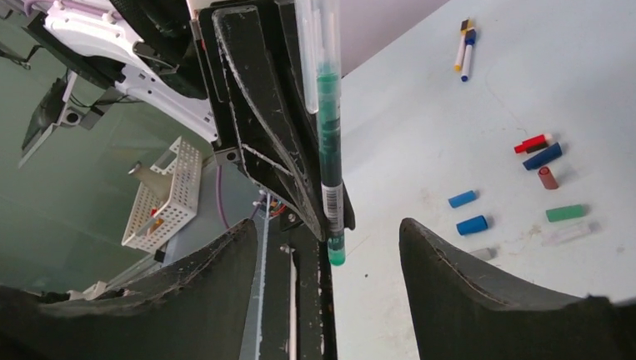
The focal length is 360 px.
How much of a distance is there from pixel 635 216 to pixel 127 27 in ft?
1.676

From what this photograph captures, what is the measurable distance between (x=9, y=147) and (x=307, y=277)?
4.496 feet

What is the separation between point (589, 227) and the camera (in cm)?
32.9

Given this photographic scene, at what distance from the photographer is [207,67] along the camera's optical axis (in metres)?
0.204

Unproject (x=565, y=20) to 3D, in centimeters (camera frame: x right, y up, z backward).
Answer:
(33.5, 21.6, -46.9)

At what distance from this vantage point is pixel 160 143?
141.9cm

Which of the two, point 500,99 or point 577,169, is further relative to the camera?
point 500,99

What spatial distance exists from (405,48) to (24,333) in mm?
733

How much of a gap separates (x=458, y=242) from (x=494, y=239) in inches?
1.63

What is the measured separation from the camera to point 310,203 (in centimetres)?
17.9

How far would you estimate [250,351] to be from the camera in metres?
0.545

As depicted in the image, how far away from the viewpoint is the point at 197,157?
109.2cm

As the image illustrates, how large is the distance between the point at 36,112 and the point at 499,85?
0.929 m

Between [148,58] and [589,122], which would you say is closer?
[148,58]

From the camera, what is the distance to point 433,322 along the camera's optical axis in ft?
0.319

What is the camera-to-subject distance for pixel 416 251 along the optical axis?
115 mm

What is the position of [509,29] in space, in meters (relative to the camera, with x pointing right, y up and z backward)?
(0.290, 0.228, -0.530)

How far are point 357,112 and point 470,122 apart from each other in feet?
0.809

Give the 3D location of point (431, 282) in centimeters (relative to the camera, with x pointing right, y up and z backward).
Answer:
(3.2, -2.9, -10.0)

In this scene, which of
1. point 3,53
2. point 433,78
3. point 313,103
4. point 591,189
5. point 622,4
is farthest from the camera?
point 3,53

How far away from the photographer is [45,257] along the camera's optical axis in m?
1.740

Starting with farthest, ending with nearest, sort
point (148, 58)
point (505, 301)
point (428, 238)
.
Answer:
point (148, 58) > point (428, 238) > point (505, 301)

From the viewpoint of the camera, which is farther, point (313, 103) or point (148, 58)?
point (148, 58)
